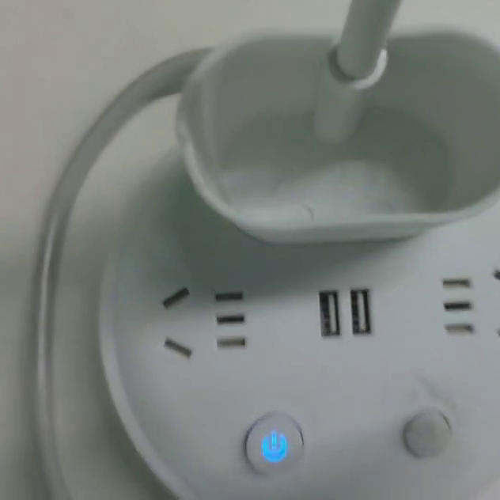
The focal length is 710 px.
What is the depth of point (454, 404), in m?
0.20
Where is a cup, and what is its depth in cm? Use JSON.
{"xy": [350, 145], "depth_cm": 19.7}
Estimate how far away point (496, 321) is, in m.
0.20
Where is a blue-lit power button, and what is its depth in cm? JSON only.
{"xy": [274, 445], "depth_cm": 19.5}
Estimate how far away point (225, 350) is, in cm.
19.7
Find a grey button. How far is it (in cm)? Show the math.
Location: (426, 429)
Edge pixels: (403, 441), (449, 427)
Size in the image = √((449 − 403)² + (441 − 427)²) = 48 px
Real size ≈ 1.3 cm
Distance from the camera = focal length × real size / size in the image = 710 × 1.3 / 48 = 19.2 cm
